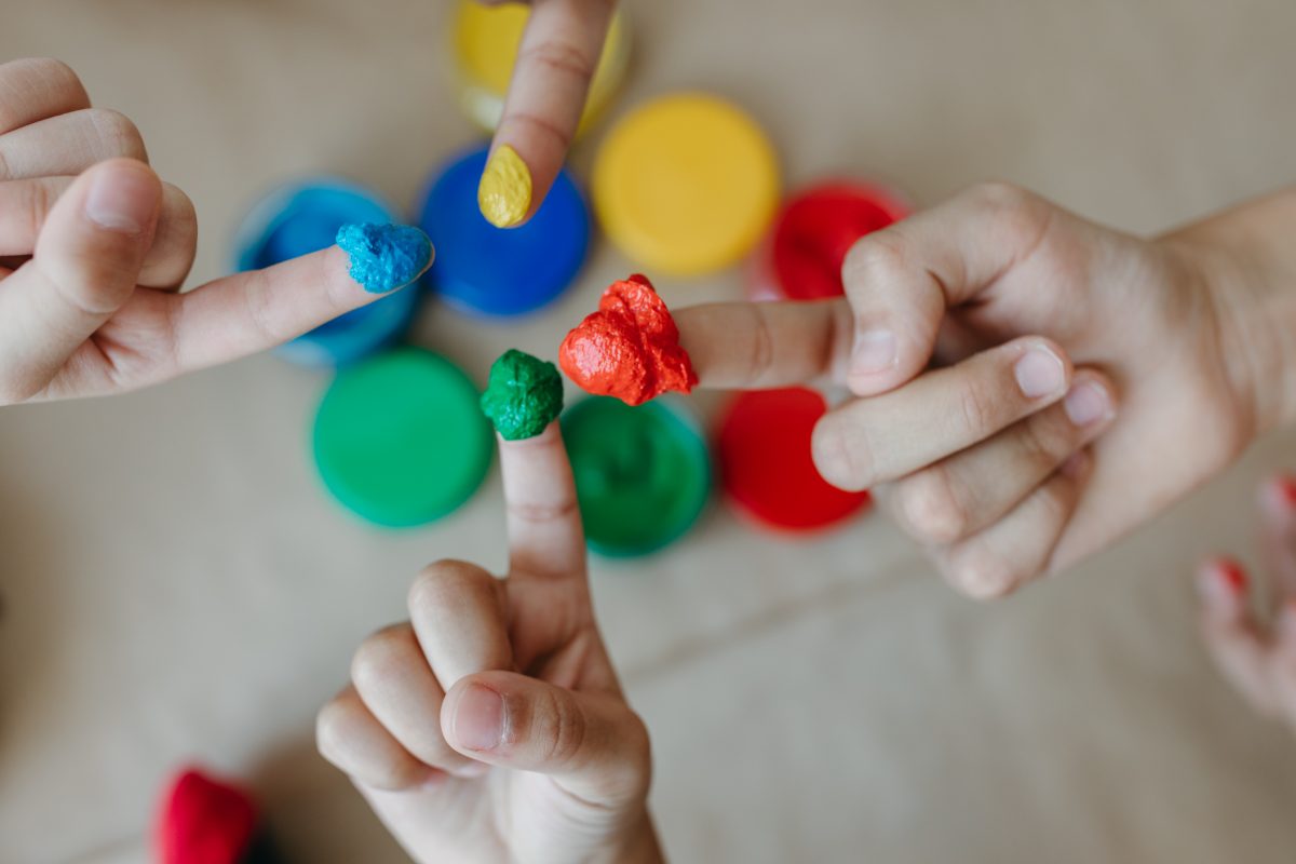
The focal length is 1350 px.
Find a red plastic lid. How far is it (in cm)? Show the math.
Pixel: (779, 461)
Opposite edges: (741, 395), (817, 527)
Span in pixels = sqrt((817 - 741)^2 + (527 - 395)^2) = 152 px
Actual span ≈ 4.4 cm
Distance = focal length * actual span / span in pixels = 1350 * 4.4 / 152 = 39.1 cm
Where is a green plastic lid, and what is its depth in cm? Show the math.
Pixel: (402, 437)
Opposite edges: (313, 434), (493, 442)
Span in pixels = sqrt((493 - 313)^2 + (442 - 434)^2) = 180 px
Actual span ≈ 4.9 cm
Distance = focal length * actual span / span in pixels = 1350 * 4.9 / 180 = 36.8 cm
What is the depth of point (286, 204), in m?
0.370
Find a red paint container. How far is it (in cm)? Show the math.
Pixel: (819, 239)
Opposite edges: (750, 297), (887, 187)
Span in pixels = sqrt((887 - 750)^2 + (297 - 187)^2) = 176 px
Actual span ≈ 5.1 cm
Distance = focal length * actual span / span in pixels = 1350 * 5.1 / 176 = 39.1 cm
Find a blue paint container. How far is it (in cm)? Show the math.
Pixel: (312, 233)
Opposite edges: (285, 186), (368, 355)
Span in pixels = sqrt((368 - 285)^2 + (355 - 186)^2) = 188 px
Actual span ≈ 5.2 cm
Distance = focal length * actual span / span in pixels = 1350 * 5.2 / 188 = 37.3 cm
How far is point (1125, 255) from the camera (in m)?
0.298
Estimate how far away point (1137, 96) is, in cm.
42.9
